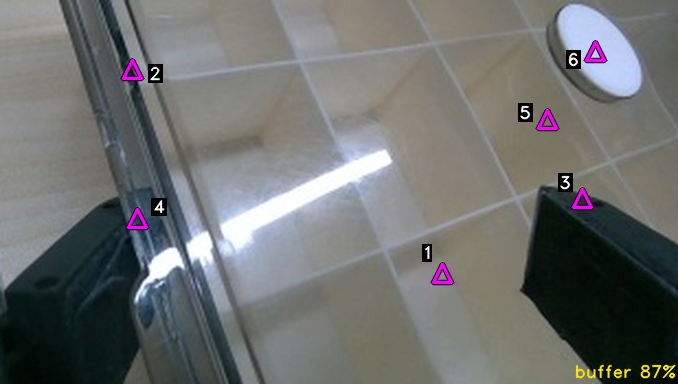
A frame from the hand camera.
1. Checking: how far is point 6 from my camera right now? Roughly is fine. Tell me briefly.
Looking through the camera, point 6 is about 153 mm away.
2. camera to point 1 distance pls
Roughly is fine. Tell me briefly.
Point 1 lies at roughly 193 mm from the camera.
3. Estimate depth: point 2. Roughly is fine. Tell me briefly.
Measured from the camera, point 2 is 74 mm away.
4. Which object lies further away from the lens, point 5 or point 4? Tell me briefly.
Comparing point 5 with point 4, the object at greater depth is point 5.
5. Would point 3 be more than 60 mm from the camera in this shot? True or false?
true
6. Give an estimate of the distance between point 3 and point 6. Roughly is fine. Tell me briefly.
Straight-line distance, point 3 to point 6: 82 mm.
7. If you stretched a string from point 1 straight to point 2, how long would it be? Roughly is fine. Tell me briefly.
The distance of point 1 from point 2 is about 149 mm.
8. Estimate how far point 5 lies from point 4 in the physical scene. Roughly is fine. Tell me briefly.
The Euclidean distance from point 4 to point 5 measures 185 mm.
